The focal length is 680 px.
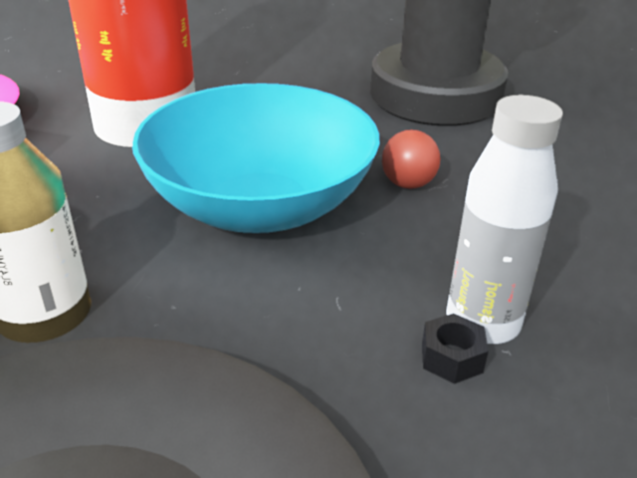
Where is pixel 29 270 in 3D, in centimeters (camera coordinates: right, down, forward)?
(-14.8, 1.6, 34.9)

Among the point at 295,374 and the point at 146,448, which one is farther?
the point at 295,374

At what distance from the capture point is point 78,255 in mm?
377

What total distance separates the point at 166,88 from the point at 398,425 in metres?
0.334

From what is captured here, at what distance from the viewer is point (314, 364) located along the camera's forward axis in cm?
36.6

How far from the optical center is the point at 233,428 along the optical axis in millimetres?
318

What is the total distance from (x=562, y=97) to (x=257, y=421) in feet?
1.564

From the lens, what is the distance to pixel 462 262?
0.366 m

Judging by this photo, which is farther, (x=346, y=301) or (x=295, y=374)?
(x=346, y=301)

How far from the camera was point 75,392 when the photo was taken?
0.333 m

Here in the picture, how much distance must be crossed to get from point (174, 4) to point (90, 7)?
0.200ft

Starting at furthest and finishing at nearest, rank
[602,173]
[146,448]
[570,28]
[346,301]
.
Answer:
[570,28]
[602,173]
[346,301]
[146,448]

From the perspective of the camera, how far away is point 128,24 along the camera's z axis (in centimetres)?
49.9

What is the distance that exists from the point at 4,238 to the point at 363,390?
0.640 ft

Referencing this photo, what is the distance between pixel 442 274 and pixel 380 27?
18.00 inches

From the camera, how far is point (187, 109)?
0.510 metres

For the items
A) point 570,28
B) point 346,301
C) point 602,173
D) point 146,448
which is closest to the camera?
point 146,448

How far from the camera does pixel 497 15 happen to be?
0.842 metres

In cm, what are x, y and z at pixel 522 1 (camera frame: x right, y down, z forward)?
(26.6, -31.0, 88.9)

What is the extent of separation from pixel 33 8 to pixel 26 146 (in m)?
0.589

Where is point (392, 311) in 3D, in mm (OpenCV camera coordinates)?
(44, 43, 402)

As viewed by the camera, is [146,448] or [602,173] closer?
[146,448]

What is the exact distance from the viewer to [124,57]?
1.682 ft
